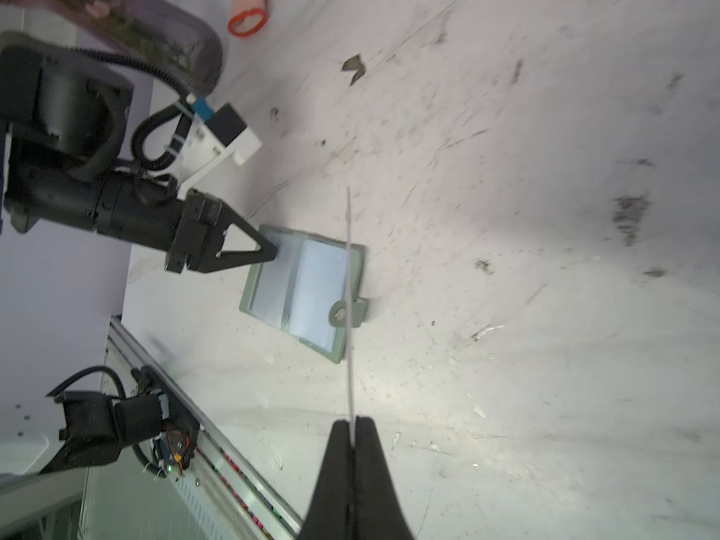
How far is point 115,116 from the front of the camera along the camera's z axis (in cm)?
21.8

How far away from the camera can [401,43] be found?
0.27m

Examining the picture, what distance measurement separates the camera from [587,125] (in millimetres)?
193

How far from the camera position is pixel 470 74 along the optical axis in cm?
23.5

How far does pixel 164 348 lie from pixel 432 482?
0.48 metres

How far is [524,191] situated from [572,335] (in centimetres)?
9.2

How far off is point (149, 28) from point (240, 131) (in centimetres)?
26.4

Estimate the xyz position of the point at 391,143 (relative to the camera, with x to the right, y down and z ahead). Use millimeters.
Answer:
(28, -106, 272)

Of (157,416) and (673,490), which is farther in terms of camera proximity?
(157,416)

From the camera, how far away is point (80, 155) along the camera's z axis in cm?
22.2

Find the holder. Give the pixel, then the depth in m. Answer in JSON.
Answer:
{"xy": [311, 285], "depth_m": 0.317}

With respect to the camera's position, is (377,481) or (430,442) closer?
(377,481)

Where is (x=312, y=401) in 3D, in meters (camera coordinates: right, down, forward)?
(-0.049, 0.126, 0.314)

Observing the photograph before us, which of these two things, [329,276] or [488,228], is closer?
[488,228]

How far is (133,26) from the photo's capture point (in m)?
0.37

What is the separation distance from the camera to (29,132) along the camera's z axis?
7.81 inches

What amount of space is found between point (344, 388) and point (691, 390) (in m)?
0.23

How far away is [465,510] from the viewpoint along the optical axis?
0.23 m
